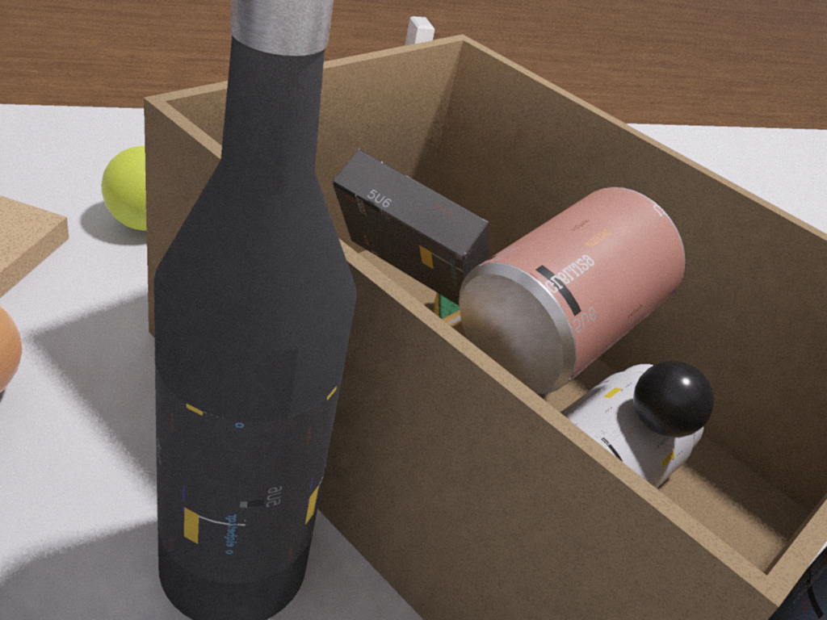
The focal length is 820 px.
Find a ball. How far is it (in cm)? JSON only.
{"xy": [673, 399], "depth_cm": 43.2}
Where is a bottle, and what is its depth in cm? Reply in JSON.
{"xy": [251, 334], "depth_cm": 28.1}
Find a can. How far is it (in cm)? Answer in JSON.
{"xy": [573, 286], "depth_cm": 38.8}
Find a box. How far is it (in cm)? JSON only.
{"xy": [410, 224], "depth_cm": 44.3}
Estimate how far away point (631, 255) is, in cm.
41.3
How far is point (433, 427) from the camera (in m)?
0.358
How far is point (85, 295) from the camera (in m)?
0.560
